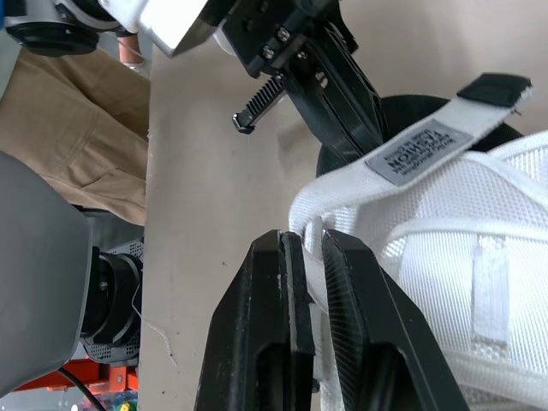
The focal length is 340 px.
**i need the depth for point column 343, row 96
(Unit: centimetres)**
14.9 centimetres

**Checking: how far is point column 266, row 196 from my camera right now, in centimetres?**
22.0 centimetres

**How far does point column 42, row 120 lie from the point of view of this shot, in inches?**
26.0 inches

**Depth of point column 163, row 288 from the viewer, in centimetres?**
24.0 centimetres

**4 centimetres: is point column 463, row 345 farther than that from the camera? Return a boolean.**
true

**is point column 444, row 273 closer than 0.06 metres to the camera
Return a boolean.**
false

